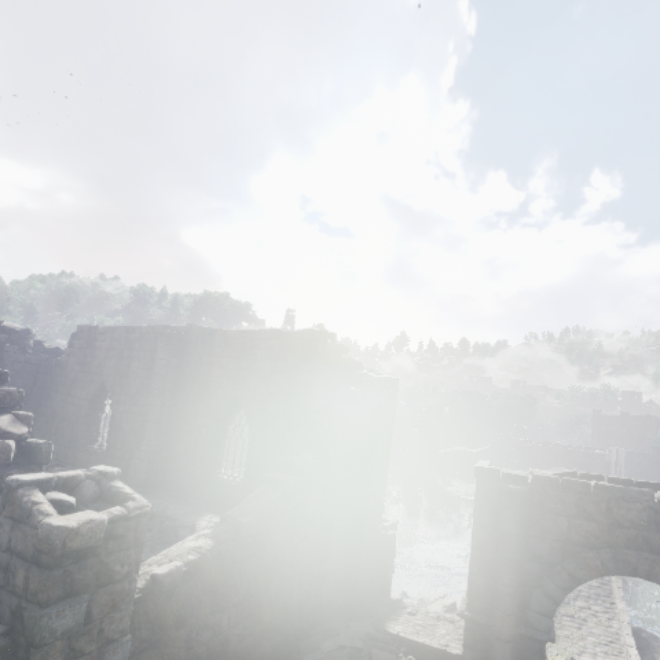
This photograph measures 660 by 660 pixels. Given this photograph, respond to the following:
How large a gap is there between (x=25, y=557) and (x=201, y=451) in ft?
40.3

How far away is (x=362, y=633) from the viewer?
11.2 metres

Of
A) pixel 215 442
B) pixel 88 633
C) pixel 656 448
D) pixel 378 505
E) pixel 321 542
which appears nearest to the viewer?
pixel 88 633

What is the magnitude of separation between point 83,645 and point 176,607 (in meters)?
1.91

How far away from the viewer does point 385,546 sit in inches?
611

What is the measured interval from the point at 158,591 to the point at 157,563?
22.1 inches

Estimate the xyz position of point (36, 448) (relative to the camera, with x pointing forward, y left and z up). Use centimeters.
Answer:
(756, 485, -204)

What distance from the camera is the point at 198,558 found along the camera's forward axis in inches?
321

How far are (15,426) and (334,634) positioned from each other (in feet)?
29.9

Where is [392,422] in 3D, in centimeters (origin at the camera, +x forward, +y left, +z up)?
(1498, -221, -332)

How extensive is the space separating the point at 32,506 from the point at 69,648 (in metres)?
1.91

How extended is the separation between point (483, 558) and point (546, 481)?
8.52 ft

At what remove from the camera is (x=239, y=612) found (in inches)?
357

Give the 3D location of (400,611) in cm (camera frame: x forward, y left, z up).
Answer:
(1299, -223, -886)

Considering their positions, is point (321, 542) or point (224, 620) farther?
point (321, 542)

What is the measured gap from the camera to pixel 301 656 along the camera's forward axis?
33.7 feet

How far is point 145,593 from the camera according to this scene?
709cm

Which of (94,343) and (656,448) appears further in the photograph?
(656,448)

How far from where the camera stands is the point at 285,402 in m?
16.3

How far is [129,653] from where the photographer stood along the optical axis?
6859mm

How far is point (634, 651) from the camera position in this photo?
14847 mm

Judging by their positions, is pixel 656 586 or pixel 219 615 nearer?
pixel 219 615

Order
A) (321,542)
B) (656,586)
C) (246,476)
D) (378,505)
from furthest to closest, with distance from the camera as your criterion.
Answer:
1. (656,586)
2. (246,476)
3. (378,505)
4. (321,542)
